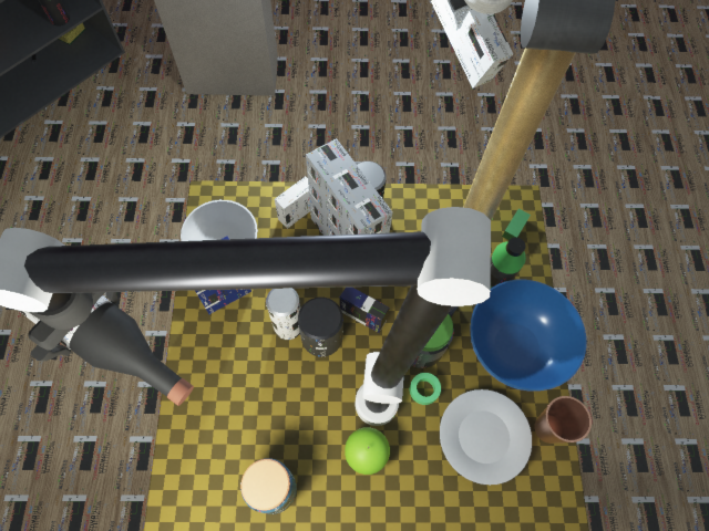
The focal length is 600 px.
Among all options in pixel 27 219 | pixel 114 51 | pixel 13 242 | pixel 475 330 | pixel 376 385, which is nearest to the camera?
pixel 13 242

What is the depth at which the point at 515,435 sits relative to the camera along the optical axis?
0.999m

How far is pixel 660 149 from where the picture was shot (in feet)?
7.120

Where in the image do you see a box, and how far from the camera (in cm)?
(363,309), 101.5 cm

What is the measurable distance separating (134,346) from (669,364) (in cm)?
167.5

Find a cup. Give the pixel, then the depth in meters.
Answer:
(563,422), 1.005 meters

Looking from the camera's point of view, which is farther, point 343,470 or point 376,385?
point 343,470

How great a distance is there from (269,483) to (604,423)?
4.139 feet

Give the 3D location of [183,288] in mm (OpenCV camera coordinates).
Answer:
(-145, 19, 504)

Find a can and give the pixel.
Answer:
(320, 326)

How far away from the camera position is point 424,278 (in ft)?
1.461

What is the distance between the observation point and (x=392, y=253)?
0.457 metres

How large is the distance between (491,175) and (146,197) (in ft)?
5.346

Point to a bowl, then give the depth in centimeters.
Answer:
(528,335), 107.5 centimeters

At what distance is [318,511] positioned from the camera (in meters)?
0.951

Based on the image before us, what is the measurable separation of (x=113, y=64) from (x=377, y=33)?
1.024 meters

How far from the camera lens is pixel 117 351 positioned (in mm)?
732

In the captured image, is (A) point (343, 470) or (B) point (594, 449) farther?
(B) point (594, 449)

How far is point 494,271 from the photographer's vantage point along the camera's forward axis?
3.455 feet

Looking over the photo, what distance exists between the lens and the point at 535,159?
213.9cm

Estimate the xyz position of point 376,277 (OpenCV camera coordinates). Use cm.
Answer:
(1.7, 0.9, 46.4)
